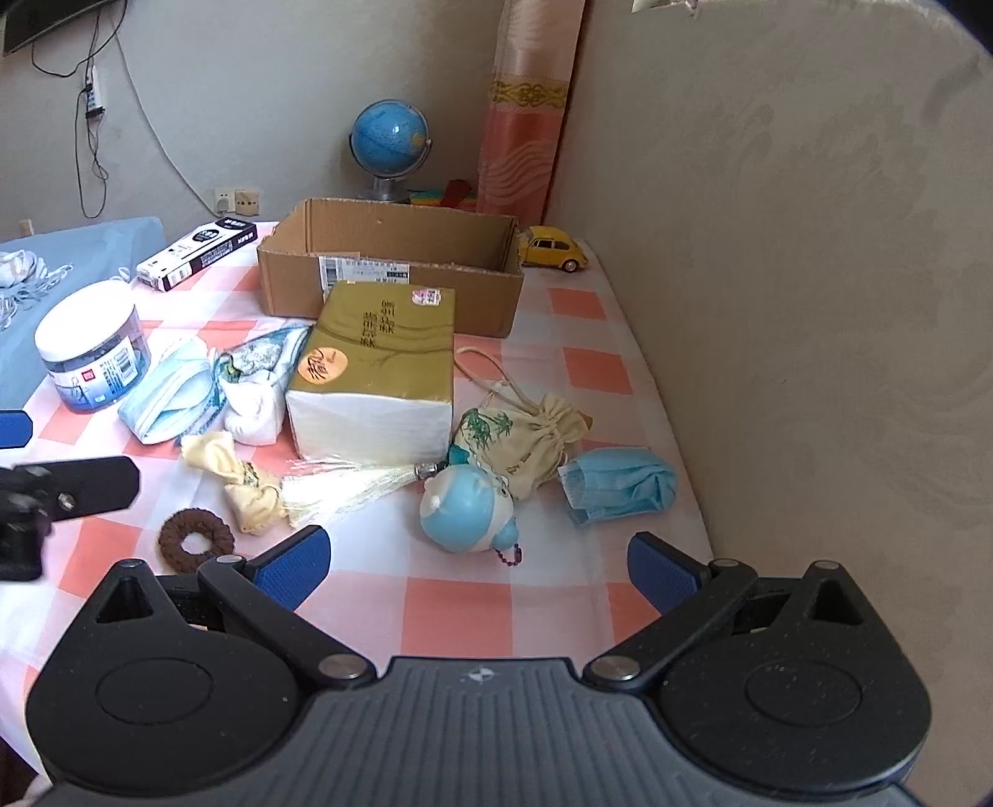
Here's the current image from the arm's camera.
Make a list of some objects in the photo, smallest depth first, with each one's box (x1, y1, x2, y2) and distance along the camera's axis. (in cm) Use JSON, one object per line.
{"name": "brown hair tie", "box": [158, 508, 235, 574], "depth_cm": 22.2}
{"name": "blue round toy", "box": [420, 464, 519, 553], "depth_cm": 22.7}
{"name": "cream fabric scrunchie", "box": [181, 431, 286, 534], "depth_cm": 23.2}
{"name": "blue face mask", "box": [558, 448, 677, 525], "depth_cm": 25.7}
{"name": "white tassel", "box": [282, 463, 419, 529], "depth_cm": 26.5}
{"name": "blue face mask", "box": [119, 338, 219, 444], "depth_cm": 27.0}
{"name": "beige drawstring pouch", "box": [449, 347, 592, 500], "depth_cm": 29.3}
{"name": "brown cardboard box", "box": [258, 199, 523, 338], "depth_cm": 47.9}
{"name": "yellow toy car", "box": [519, 225, 588, 273], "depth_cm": 51.1}
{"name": "blue globe", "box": [350, 100, 429, 178], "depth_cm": 96.5}

